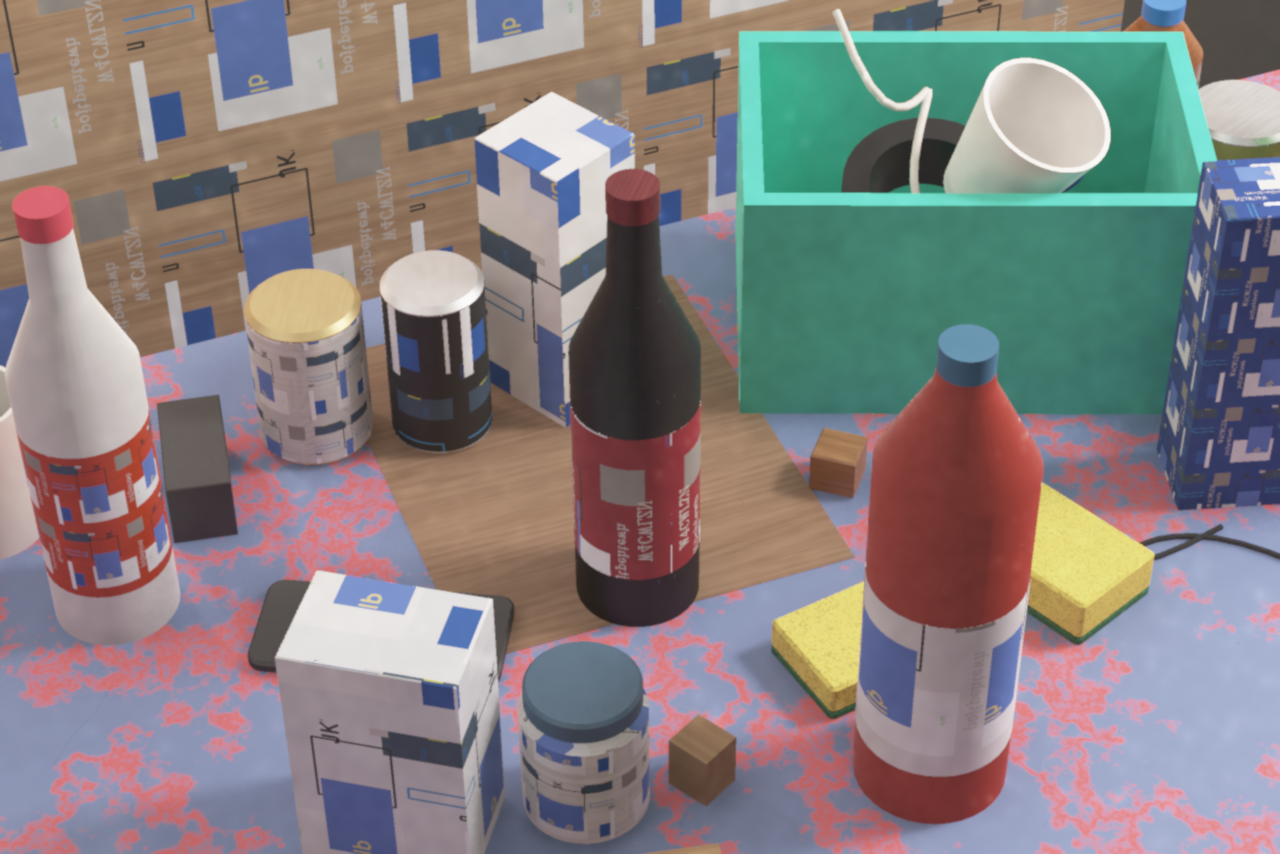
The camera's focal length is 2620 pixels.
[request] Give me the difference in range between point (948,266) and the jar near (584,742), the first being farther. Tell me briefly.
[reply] Around 0.25 m deeper.
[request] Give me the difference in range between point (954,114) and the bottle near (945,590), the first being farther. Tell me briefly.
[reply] Around 0.45 m deeper.
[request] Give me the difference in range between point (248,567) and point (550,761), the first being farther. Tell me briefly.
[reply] Around 0.22 m deeper.
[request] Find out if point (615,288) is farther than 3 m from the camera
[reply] no
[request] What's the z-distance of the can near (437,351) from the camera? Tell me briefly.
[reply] Estimated at 1.65 m.
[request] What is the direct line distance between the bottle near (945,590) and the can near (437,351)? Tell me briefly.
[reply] I get 0.43 m.
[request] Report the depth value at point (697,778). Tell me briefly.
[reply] It's 1.47 m away.
